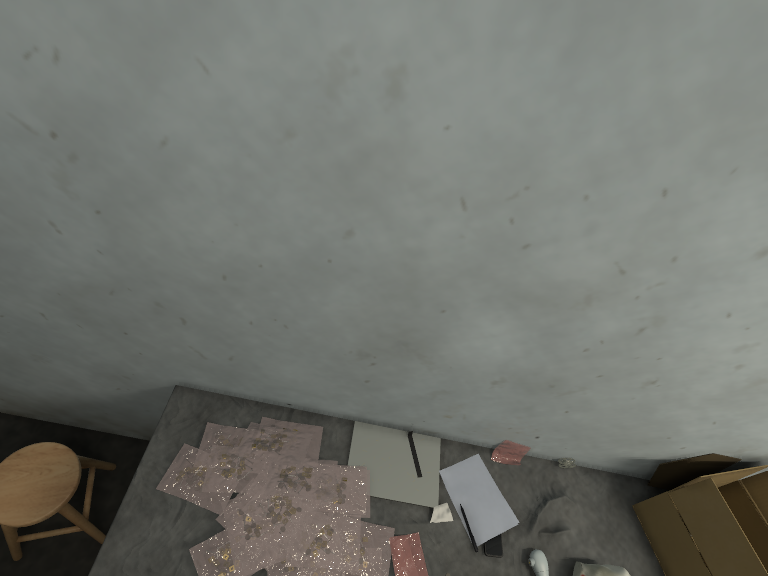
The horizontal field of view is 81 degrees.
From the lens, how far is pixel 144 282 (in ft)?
3.53

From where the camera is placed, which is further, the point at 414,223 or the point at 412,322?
the point at 412,322

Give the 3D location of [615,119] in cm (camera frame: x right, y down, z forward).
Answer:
(33.1, -24.1, 64.8)

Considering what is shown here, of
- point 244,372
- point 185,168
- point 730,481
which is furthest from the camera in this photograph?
point 730,481

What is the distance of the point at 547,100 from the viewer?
63.8 cm

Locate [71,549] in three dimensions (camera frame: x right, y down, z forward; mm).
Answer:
(-1137, 952, 1648)

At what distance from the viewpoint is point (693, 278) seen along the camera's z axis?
86.3cm

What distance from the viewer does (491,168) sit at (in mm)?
732

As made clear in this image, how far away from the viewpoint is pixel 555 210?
2.559 feet

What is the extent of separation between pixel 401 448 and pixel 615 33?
50.32 inches

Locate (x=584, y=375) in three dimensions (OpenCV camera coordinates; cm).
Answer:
(51.4, 22.4, 116.1)

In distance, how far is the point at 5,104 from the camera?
0.74 m

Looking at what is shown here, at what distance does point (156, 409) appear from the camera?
1.66 m

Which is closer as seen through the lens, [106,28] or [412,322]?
[106,28]

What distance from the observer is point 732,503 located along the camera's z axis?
151.4 centimetres

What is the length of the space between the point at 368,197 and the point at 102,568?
1.16 m

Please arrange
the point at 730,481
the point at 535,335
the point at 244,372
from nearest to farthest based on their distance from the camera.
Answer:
the point at 535,335 < the point at 244,372 < the point at 730,481

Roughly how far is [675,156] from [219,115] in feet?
2.31

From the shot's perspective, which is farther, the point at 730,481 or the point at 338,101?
the point at 730,481

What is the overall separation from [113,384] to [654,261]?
5.333 ft

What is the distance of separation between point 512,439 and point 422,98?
1.21 meters

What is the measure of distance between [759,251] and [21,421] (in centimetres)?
249.0

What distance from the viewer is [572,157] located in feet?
2.30
